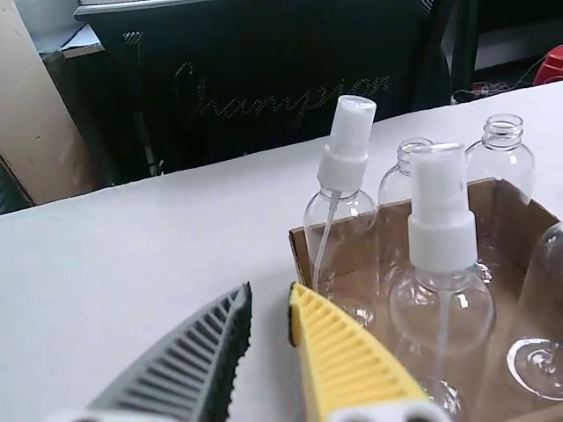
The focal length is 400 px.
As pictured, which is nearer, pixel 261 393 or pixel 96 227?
pixel 261 393

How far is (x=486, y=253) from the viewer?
28.3 centimetres

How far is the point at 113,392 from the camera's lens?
8.1 centimetres

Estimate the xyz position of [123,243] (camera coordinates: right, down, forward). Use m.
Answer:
(-0.148, 0.029, 0.368)

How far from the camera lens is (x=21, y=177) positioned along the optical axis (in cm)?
85.2

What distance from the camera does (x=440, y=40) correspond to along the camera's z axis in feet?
1.779

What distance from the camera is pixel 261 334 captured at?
264 mm

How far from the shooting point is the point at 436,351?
15.1 cm

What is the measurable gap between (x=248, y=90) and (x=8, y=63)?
0.723m

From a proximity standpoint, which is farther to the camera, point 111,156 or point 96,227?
point 111,156

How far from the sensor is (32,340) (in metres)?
0.296

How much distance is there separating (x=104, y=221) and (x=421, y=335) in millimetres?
346

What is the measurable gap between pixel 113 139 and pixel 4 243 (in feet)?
3.695

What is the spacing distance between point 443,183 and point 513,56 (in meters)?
2.288

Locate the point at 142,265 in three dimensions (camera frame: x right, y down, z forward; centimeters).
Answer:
(-12.1, 4.5, 34.1)

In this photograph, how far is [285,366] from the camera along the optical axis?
0.244 m

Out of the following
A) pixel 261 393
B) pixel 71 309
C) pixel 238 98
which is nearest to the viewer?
pixel 261 393

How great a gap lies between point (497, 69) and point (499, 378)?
2.181m

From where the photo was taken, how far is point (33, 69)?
101.3cm

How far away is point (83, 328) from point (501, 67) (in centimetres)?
225.8

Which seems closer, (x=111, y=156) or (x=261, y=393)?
(x=261, y=393)

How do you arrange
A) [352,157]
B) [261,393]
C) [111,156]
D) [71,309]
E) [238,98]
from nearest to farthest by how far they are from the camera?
[352,157] → [261,393] → [71,309] → [238,98] → [111,156]

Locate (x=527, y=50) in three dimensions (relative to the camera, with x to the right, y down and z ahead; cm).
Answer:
(120.5, -80.0, 196.5)
